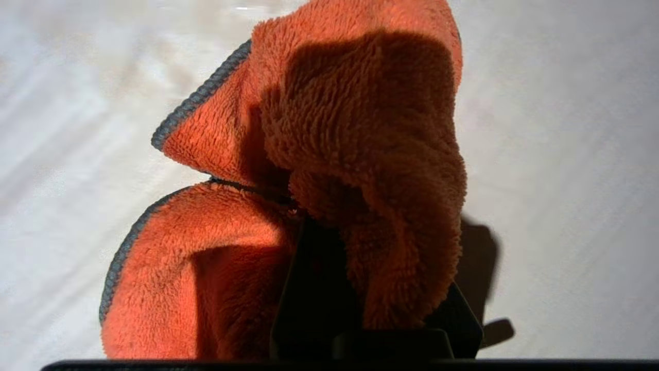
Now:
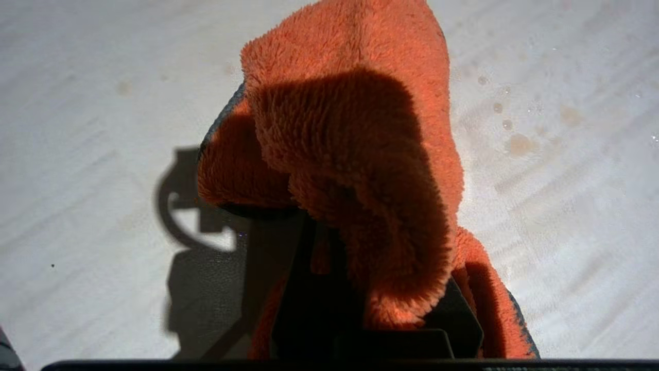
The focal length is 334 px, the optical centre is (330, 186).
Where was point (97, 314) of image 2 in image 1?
out of view
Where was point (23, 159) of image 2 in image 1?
out of view
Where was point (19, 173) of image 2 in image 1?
out of view
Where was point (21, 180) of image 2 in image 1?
out of view
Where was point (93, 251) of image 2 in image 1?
out of view
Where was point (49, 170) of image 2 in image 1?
out of view
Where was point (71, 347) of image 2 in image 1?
out of view
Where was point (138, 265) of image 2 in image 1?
out of view
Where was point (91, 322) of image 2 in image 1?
out of view
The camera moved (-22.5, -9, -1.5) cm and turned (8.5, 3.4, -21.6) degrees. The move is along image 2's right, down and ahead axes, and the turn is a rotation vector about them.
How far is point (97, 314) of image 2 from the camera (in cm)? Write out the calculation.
Match in image 1: out of view, so can't triangulate
Depth ~ 13.1 cm
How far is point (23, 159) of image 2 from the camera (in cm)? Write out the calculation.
Match in image 1: out of view, so can't triangulate
Depth ~ 13.4 cm
